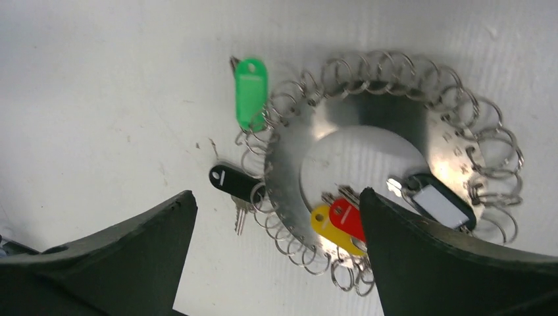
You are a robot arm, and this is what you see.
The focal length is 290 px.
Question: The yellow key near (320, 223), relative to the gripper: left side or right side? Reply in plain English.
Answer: Right.

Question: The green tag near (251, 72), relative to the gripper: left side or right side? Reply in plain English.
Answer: Left.

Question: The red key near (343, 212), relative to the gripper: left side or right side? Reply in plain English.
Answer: Right.

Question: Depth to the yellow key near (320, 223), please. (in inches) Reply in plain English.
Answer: Roughly 8.1 inches.

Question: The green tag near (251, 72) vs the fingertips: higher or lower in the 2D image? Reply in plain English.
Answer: In the 2D image, the green tag near (251, 72) appears higher than the fingertips.

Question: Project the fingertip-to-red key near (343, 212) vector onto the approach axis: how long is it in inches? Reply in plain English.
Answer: Close to 0.6 inches.

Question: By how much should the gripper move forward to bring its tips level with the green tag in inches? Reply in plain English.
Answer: Still 3.0 inches.

